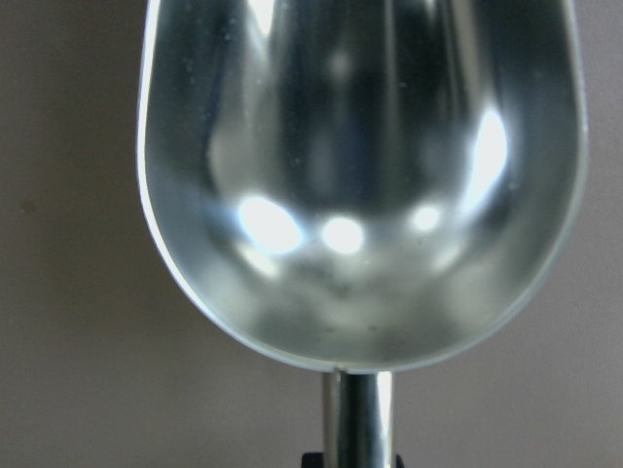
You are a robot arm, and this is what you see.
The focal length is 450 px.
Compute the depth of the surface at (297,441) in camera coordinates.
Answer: The camera is separated from the surface at (297,441) by 182mm.
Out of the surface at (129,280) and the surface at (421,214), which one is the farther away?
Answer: Between the surface at (129,280) and the surface at (421,214), the greater distance from the camera belongs to the surface at (129,280).
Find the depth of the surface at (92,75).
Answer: The surface at (92,75) has a depth from the camera of 133mm.
